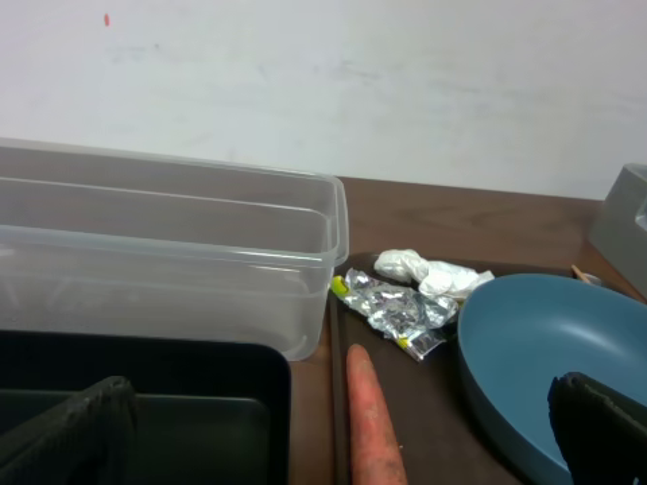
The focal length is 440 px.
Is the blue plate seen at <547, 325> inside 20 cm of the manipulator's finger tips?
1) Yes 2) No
2
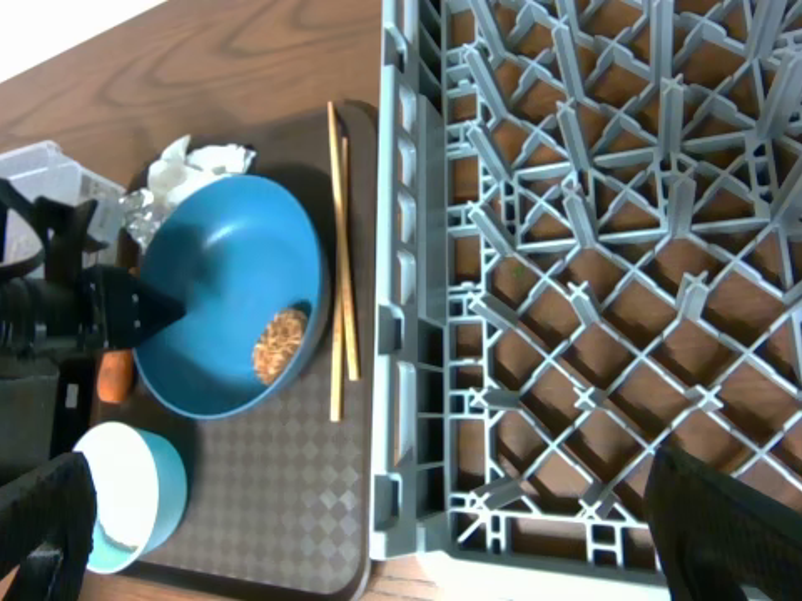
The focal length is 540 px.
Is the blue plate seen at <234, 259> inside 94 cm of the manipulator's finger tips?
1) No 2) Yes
2
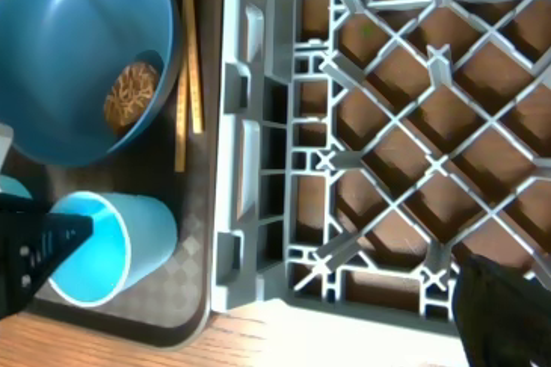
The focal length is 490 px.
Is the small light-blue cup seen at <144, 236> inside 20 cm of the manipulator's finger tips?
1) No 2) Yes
1
